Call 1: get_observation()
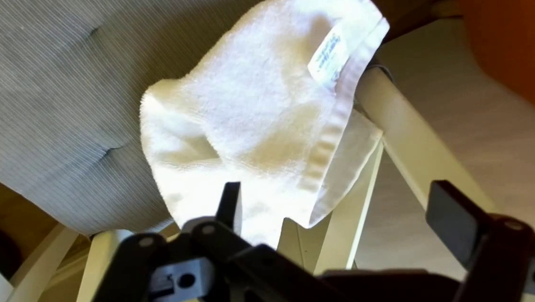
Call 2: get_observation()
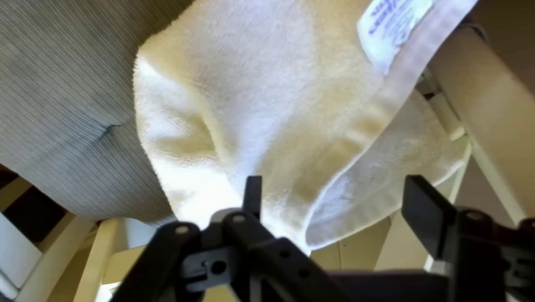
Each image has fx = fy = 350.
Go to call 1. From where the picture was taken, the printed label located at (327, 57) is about 25.1 cm away.
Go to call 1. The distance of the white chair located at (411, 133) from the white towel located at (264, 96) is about 10.8 cm.
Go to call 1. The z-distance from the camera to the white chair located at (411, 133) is 24.6 cm.
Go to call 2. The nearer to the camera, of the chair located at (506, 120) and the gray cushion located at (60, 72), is the chair.
